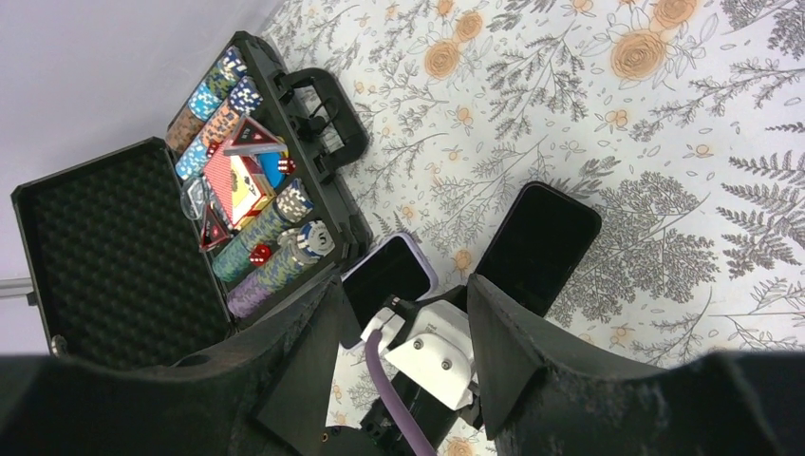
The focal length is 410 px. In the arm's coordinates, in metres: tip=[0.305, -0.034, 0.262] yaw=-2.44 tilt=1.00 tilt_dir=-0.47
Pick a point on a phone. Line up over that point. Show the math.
Phone: at (549, 230)
Where the gripper would land: (554, 254)
Gap right in the picture ≈ -0.003 m
Gap up in the picture ≈ 0.021 m
Picture right, in the arm's axes = (cos(yaw), sin(yaw)) = (cos(-2.44), sin(-2.44)) = (-0.764, -0.645)
Picture up, in the arm's axes = (-sin(yaw), cos(yaw)) = (0.645, -0.764)
Move = gap right * picture right + gap up * picture up = -0.003 * (-0.764, -0.645) + 0.021 * (0.645, -0.764) = (0.016, -0.014) m
New position = tip + move = (0.305, -0.034) + (0.016, -0.014) = (0.321, -0.048) m
Distance to move = sqrt(0.016^2 + (-0.014)^2) = 0.021 m
Lined up already (within 0.02 m)? 0.021 >= 0.02, so no
